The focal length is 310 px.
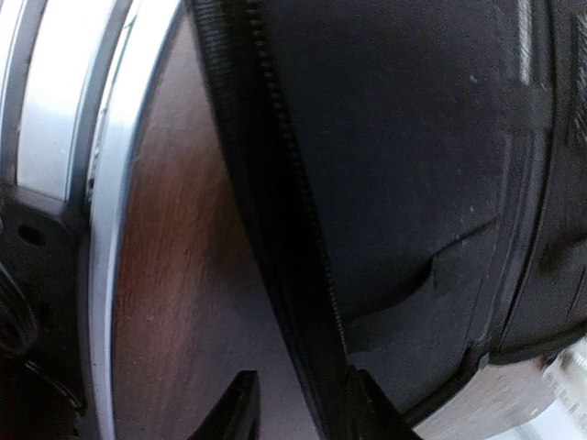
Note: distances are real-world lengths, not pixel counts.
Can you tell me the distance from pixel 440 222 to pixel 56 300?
138 millimetres

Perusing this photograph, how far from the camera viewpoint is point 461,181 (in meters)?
0.093

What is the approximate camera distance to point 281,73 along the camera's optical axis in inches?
2.74

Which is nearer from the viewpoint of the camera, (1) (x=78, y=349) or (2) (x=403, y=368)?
(1) (x=78, y=349)

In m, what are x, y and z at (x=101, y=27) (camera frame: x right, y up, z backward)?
(-0.052, 0.051, -0.060)

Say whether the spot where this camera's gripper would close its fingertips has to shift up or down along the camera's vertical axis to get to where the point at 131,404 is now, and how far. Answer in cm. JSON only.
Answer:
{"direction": "down", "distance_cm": 4.6}

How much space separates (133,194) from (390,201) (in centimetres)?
7.6

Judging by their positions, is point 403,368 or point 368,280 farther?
point 403,368

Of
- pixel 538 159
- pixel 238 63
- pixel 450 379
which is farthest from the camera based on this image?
pixel 450 379

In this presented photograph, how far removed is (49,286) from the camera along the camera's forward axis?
8.3cm

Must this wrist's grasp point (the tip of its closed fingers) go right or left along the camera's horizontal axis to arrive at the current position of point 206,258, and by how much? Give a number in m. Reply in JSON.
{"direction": "left", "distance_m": 0.031}

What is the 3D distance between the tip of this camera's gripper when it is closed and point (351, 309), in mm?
30

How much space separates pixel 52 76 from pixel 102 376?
13.1 centimetres

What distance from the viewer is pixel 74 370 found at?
0.102 m

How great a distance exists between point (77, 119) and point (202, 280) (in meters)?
0.066

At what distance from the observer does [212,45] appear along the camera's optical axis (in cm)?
6.2

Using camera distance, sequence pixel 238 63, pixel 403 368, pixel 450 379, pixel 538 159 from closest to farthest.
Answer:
pixel 238 63 < pixel 538 159 < pixel 403 368 < pixel 450 379

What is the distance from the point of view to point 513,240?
113 mm

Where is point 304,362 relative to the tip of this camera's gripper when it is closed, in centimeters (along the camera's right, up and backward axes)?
(0.0, 0.6, -0.5)

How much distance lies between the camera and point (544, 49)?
0.075 meters

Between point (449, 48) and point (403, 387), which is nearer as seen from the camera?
point (449, 48)

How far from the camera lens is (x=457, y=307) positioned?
0.122 metres

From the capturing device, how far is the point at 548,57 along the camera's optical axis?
0.078m

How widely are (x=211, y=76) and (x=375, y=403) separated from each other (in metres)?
0.091

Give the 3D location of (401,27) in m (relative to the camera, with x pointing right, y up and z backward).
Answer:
(0.028, 0.051, -0.069)

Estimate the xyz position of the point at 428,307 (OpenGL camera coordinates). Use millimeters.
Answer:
(53, -36, -114)
